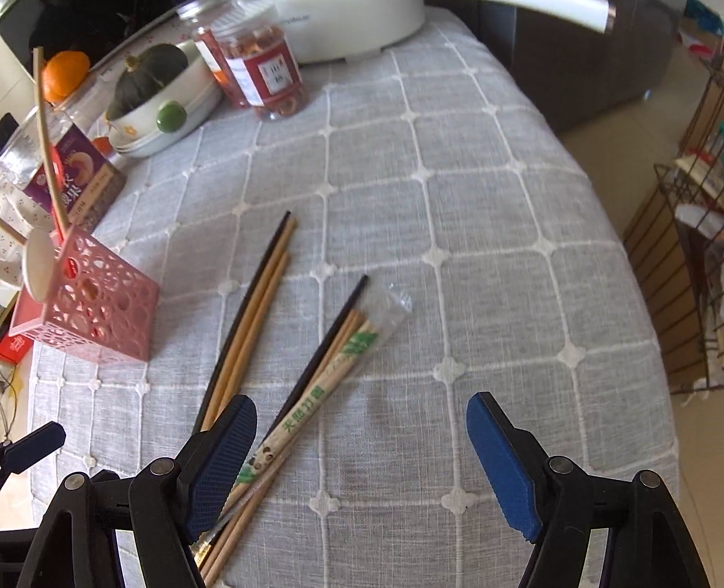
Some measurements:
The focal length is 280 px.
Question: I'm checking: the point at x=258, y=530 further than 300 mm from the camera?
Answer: nope

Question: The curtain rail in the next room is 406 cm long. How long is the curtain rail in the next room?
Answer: The curtain rail in the next room is 406 cm long.

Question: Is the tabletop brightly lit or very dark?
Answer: Fairly brightly lit

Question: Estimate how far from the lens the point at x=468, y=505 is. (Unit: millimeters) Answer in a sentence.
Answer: Looking through the camera, the point at x=468, y=505 is about 142 mm away.

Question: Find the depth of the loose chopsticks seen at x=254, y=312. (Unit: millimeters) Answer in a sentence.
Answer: Along the camera's viewing axis, the loose chopsticks seen at x=254, y=312 is 207 mm out.

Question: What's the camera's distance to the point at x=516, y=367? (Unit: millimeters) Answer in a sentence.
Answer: Measured from the camera, the point at x=516, y=367 is 166 mm away.

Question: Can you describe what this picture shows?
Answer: A gripper with blue pads reaches over a cloth-covered table with chopsticks, a pink perforated holder, jars and a bowl on it.

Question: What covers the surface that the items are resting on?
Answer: They are resting on a grey tablecloth with a white grid pattern.

